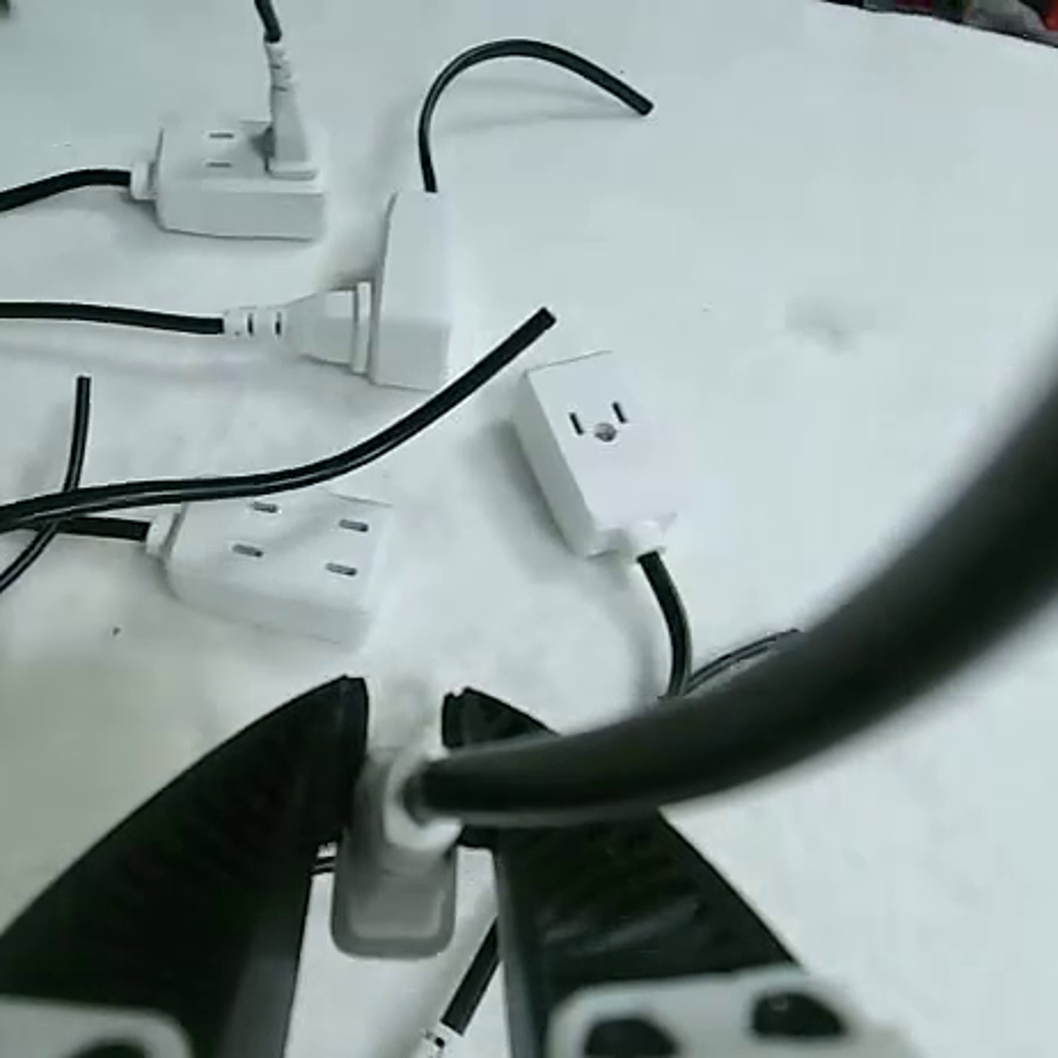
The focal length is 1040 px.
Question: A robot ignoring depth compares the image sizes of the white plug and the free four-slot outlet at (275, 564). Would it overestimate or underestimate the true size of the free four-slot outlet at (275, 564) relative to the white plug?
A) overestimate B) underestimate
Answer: B)

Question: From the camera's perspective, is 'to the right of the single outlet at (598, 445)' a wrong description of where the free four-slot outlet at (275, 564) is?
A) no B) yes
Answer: B)

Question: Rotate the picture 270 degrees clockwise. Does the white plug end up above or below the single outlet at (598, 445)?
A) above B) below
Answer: B)

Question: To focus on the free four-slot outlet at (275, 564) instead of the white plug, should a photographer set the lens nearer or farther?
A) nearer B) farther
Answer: B)

